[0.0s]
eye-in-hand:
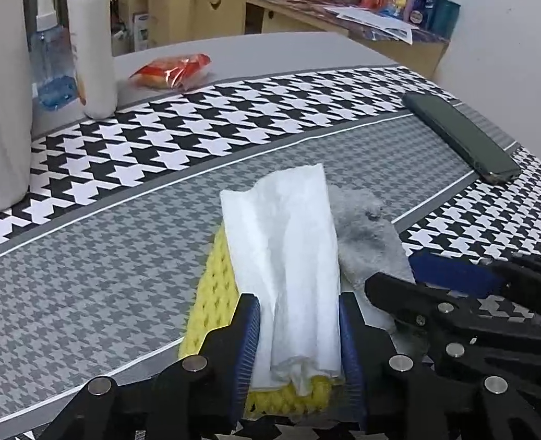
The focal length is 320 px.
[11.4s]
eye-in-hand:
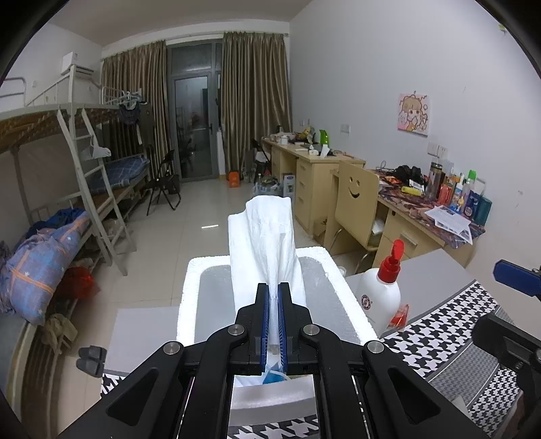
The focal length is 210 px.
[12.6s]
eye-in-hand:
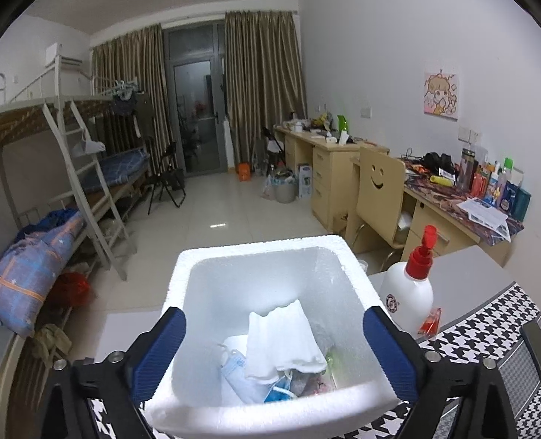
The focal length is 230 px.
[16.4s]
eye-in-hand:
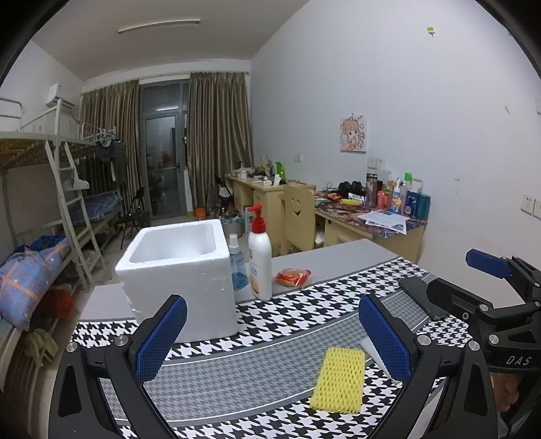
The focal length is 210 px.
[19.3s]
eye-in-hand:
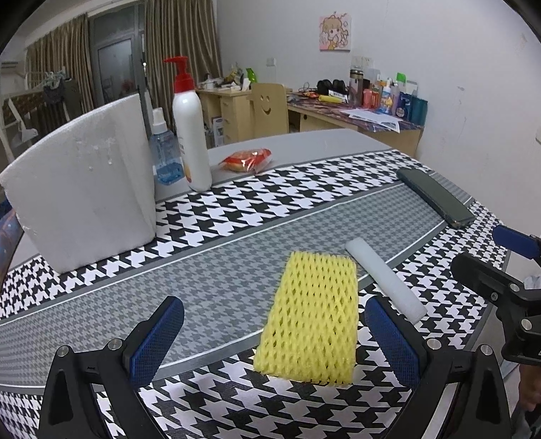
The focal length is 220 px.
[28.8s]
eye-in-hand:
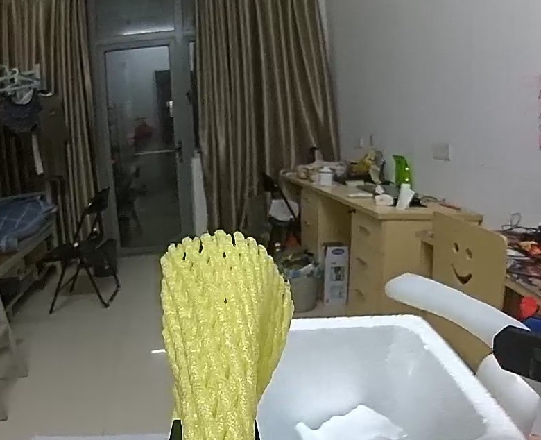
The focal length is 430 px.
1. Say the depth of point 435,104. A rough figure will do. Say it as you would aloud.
two hundred twenty-two centimetres
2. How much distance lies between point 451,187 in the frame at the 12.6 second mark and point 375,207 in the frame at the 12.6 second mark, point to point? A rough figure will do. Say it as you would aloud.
forty-three centimetres
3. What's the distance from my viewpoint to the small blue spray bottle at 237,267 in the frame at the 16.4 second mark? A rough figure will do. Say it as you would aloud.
forty-five centimetres
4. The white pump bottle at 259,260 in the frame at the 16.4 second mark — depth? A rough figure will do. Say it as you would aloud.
thirty-nine centimetres
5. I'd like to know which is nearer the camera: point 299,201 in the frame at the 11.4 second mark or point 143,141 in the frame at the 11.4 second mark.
point 299,201 in the frame at the 11.4 second mark
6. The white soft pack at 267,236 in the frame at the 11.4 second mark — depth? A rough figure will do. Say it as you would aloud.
fourteen centimetres
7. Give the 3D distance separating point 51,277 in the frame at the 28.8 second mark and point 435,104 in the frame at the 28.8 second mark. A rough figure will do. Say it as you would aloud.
three hundred one centimetres
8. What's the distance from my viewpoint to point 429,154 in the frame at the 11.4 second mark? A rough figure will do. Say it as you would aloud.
one hundred two centimetres
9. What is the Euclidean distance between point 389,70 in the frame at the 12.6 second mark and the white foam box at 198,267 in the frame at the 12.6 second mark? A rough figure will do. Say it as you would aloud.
one hundred ninety-nine centimetres
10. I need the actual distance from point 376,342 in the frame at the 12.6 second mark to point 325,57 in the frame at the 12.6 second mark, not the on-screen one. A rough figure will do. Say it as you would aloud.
three hundred eleven centimetres
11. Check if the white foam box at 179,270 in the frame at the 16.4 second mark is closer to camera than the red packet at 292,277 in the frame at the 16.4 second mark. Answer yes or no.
yes
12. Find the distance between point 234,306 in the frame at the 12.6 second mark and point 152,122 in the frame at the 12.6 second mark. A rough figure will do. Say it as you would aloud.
three hundred forty-two centimetres
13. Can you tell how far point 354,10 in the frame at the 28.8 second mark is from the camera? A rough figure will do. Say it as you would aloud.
three hundred five centimetres
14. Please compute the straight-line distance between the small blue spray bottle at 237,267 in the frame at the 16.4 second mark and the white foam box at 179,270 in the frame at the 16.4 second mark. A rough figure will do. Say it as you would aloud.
twenty centimetres
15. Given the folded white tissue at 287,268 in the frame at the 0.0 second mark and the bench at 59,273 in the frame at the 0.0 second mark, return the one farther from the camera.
the bench
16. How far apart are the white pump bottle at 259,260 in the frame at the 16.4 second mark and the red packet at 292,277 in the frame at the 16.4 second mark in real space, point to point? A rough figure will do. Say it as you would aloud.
twelve centimetres
